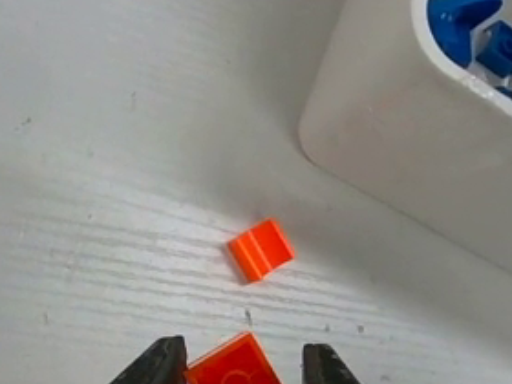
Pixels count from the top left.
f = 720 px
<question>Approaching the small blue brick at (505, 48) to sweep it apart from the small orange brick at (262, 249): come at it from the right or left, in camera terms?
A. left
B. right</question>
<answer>A. left</answer>
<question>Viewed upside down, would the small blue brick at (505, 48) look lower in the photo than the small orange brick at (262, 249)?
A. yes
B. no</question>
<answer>A. yes</answer>
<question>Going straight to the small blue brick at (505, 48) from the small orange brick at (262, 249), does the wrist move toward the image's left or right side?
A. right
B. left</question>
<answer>A. right</answer>
